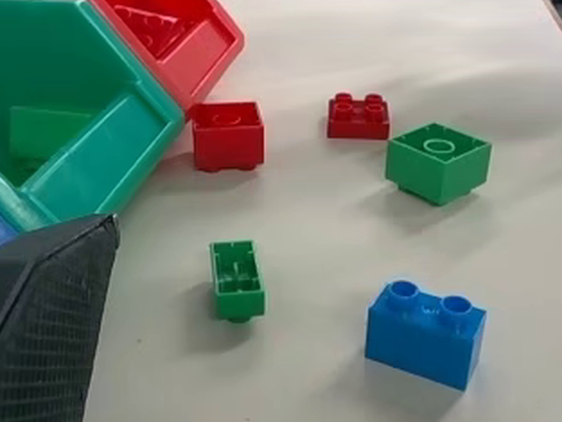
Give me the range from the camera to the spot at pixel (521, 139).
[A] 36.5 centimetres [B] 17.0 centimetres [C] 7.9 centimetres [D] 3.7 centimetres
[A] 36.5 centimetres
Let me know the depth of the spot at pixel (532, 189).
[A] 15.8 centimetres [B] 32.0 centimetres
[B] 32.0 centimetres
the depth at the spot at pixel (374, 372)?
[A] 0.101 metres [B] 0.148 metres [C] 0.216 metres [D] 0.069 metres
[C] 0.216 metres
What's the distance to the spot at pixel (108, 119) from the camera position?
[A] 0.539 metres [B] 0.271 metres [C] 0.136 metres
[B] 0.271 metres
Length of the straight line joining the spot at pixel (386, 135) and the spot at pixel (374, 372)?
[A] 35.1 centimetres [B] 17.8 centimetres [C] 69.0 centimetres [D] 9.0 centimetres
[B] 17.8 centimetres
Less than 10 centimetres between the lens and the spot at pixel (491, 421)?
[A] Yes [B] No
[B] No
